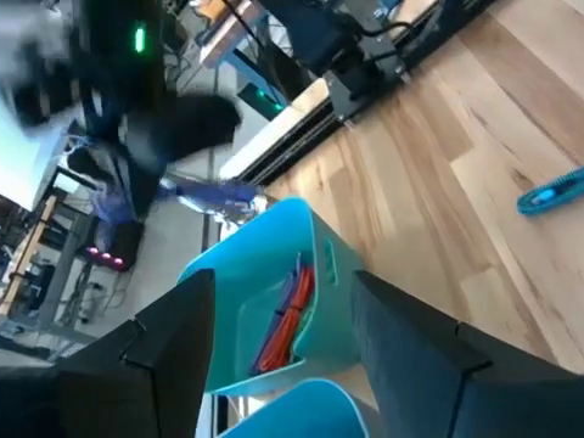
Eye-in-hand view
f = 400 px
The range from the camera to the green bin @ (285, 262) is 22.2 in.
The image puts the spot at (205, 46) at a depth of 66.6 in.
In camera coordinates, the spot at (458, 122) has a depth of 19.9 in.
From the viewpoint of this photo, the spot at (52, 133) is 16.0 in away.
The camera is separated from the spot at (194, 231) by 114.4 in.
